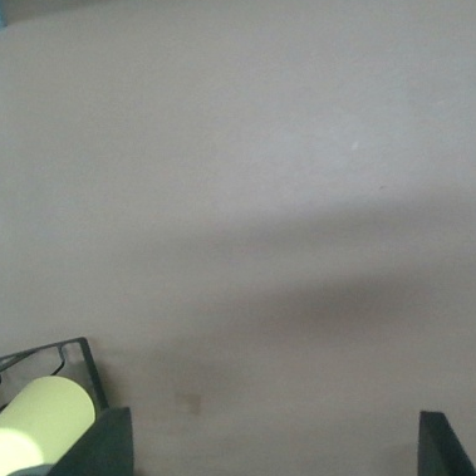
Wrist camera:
1. If I'm looking through this camera, how far away is the yellow cup seen at (48, 417)?
I'd say 424 millimeters.
2. Measure the sideways offset of the yellow cup seen at (48, 417) from the jaws.
219 millimeters left, roughly.
